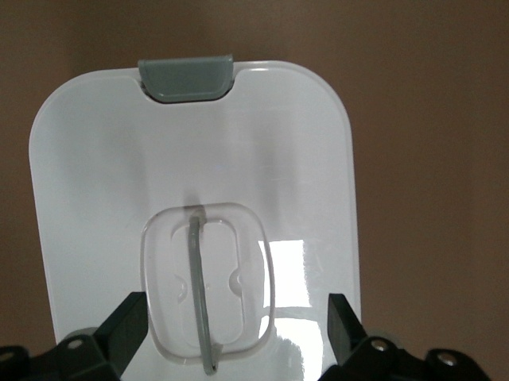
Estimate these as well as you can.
Input: Can I get the width of the grey clip at (x=203, y=78) (centimetres)?
Output: 2.8
Input: Give me a length estimate for the grey clip at (x=203, y=78). (Unit: centimetres)
Output: 6.1
Input: Report the point-to-point distance between the grey clip at (x=203, y=78) and the lid at (x=212, y=206). (Unit: centimetres)
Output: 8.9
